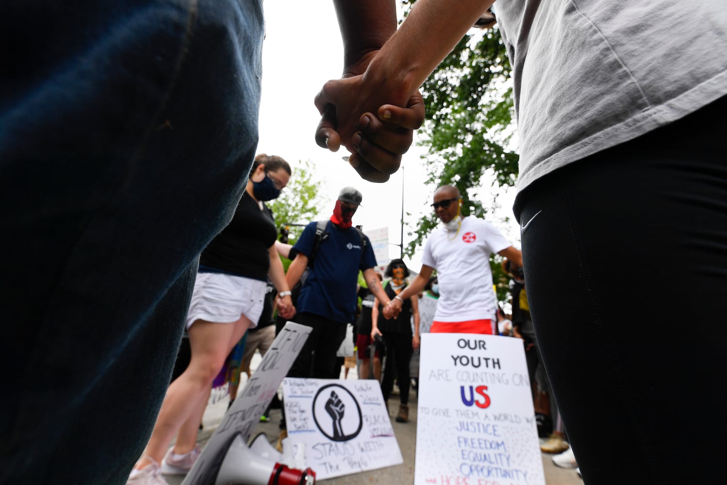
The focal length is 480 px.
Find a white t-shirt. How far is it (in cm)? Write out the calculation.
Position in the image: (465, 269)
Opposite edges: (462, 320), (466, 218)
Size in the image = sqrt((466 - 462)^2 + (320 - 218)^2) = 102 px
Real size: about 66.4 cm
Depth = focal length * real size / size in the image = 480 * 66.4 / 102 = 312.5 cm
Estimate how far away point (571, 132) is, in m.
0.887
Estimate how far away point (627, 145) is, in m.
0.856
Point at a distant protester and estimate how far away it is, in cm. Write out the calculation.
Position in the image: (397, 336)
Opposite edges: (395, 259), (398, 422)
Size in the image = sqrt((398 - 395)^2 + (422 - 259)^2) = 163 px
Real size: about 140.5 cm
Depth = focal length * real size / size in the image = 480 * 140.5 / 163 = 413.7 cm
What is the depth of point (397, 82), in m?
0.998
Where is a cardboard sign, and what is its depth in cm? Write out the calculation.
Position in the image: (339, 426)
Opposite edges: (283, 390), (402, 462)
Size in the image = sqrt((402 - 283)^2 + (462 - 390)^2) = 139 px
Real size: about 72.0 cm
Depth = focal length * real size / size in the image = 480 * 72.0 / 139 = 248.6 cm
